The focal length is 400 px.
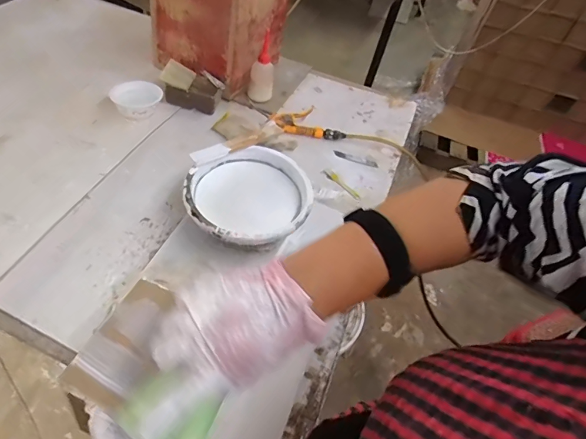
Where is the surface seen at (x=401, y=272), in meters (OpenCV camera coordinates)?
(0.090, 0.043, 0.350)

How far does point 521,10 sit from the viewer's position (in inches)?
74.56

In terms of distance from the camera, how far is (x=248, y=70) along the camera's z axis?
0.973 meters

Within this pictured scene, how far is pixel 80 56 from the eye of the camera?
102.8cm

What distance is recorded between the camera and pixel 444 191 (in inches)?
14.09

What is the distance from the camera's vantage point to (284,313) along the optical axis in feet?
1.005

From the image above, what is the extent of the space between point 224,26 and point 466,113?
5.616ft

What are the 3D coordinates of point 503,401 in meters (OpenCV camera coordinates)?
(0.115, 0.099, 0.241)

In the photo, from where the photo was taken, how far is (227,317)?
293 mm

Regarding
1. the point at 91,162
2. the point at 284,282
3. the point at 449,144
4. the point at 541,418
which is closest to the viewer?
the point at 541,418

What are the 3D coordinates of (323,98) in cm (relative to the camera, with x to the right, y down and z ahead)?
(8.1, -33.5, 109.1)

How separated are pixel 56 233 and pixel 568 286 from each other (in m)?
0.721

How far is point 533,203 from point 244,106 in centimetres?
77.5

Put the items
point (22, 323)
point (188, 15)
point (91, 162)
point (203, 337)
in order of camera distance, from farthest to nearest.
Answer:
point (188, 15) → point (91, 162) → point (22, 323) → point (203, 337)

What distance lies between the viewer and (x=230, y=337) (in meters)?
0.284

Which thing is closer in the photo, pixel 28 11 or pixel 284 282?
pixel 284 282

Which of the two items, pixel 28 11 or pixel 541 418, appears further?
pixel 28 11

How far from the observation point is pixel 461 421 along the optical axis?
0.249m

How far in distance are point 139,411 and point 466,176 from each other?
311mm

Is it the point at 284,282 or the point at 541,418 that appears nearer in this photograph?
the point at 541,418

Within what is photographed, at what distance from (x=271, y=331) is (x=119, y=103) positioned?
768mm

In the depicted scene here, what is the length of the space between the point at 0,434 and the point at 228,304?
428 millimetres

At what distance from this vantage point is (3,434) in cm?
50.6
